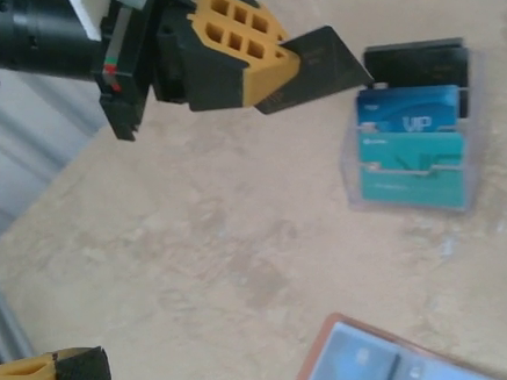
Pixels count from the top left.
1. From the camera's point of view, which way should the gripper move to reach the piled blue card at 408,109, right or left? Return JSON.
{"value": "right"}
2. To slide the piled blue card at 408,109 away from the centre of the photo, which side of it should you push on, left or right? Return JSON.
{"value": "left"}
